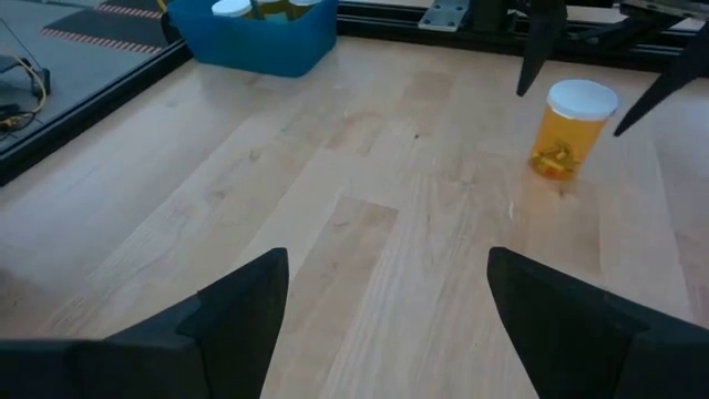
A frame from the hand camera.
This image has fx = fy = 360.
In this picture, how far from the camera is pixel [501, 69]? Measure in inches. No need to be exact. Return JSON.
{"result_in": 16}

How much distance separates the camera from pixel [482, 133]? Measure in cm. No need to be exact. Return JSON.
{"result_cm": 33}

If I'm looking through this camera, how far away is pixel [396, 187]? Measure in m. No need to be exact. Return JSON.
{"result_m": 0.29}

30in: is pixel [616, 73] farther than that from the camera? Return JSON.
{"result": false}

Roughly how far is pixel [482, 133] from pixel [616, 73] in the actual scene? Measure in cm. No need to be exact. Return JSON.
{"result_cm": 19}

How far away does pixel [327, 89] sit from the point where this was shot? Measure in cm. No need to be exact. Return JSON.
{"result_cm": 41}

